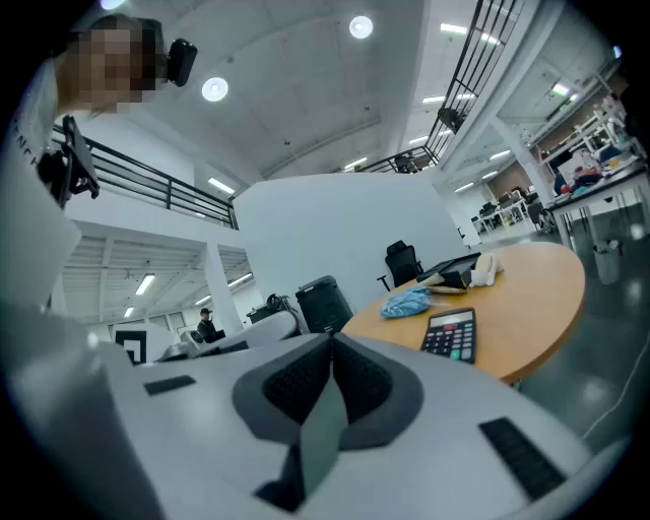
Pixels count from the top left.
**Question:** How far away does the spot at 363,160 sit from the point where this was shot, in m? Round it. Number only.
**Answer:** 6.66

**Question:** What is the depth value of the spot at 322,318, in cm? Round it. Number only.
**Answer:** 201

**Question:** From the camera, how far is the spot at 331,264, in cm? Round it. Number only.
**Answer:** 276

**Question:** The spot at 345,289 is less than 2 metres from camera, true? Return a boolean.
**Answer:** False

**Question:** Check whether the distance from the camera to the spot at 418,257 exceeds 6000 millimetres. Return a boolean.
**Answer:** False

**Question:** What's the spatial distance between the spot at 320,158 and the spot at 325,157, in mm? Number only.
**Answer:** 239

